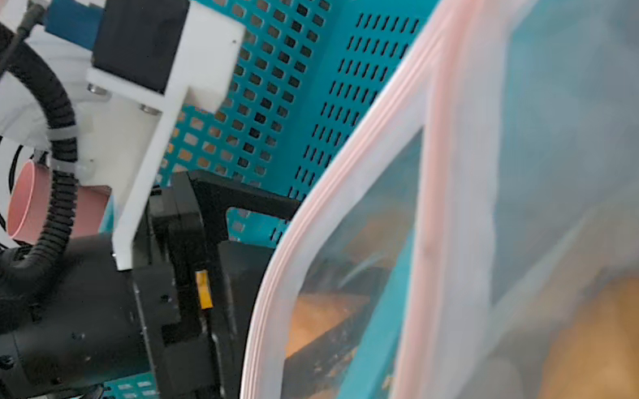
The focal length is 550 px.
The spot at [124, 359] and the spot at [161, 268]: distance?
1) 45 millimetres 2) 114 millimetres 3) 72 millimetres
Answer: 1
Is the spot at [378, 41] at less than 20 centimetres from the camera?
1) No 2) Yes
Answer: 1
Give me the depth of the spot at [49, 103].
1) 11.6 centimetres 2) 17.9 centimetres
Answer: 2
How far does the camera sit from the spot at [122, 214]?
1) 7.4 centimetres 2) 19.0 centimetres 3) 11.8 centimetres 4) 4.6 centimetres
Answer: 2
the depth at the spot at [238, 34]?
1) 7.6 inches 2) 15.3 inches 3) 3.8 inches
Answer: 1
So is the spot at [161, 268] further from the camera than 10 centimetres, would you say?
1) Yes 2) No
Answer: 1
